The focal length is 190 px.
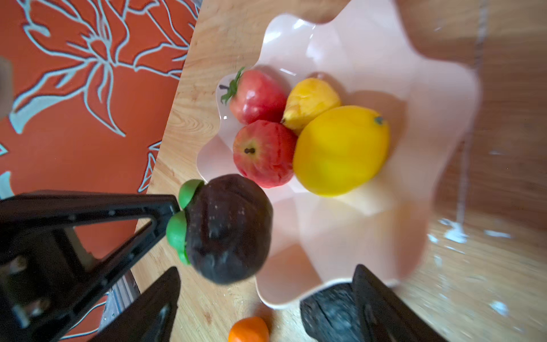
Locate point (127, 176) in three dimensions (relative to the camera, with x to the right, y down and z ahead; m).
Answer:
(-0.378, 0.025, 0.518)

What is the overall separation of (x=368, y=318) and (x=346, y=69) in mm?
186

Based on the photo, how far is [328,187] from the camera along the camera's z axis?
156 millimetres

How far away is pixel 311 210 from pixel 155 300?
6.10 inches

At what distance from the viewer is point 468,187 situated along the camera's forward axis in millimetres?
142

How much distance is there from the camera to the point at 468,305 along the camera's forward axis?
13.3 centimetres

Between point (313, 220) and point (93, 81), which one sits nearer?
point (313, 220)

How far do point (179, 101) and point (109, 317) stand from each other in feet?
1.876

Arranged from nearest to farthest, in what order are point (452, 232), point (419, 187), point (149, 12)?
point (419, 187), point (452, 232), point (149, 12)

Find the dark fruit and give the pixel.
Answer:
(227,227)

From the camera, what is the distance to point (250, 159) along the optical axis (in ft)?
0.620

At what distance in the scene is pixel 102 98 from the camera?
44.6 centimetres

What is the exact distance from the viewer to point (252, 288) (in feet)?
0.817

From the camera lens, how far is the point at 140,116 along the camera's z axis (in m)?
0.504

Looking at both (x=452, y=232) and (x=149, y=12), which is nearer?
(x=452, y=232)

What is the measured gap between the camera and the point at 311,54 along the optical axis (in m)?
0.208

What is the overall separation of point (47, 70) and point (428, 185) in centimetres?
62.7

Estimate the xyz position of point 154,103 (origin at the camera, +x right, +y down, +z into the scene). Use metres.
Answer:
(-0.306, -0.159, 0.520)
